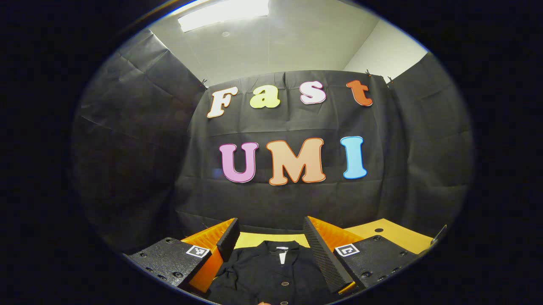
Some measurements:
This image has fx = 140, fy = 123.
Straight-line distance, the surface at (254, 174) to the surface at (237, 111): 0.56 m.
Seen from the camera, the surface at (271, 170) lies at a depth of 0.79 m.
In camera coordinates, the surface at (300, 80) has a depth of 0.86 m.
As the crow flies, the surface at (271, 170) to the surface at (254, 121) is 0.40 m.
Out of the surface at (254, 174) and the surface at (237, 111), closest to the camera is the surface at (254, 174).
Relative to the camera, the surface at (254, 121) is deeper than the surface at (330, 214) by 0.22 m.
The distance separating the surface at (330, 214) and the surface at (300, 80) is roughly 1.07 m.
Along the camera's viewing axis, the surface at (197, 219) is 0.80 m out.
